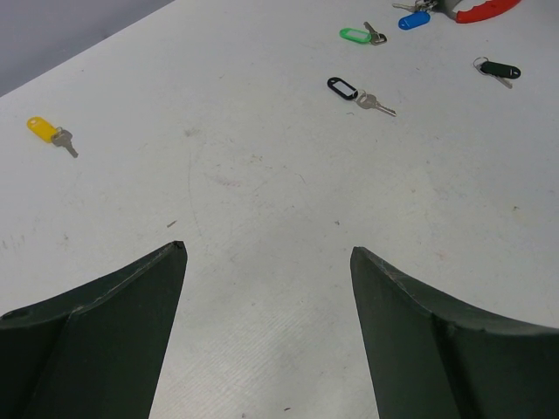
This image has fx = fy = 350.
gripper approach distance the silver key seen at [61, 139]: 28.1cm
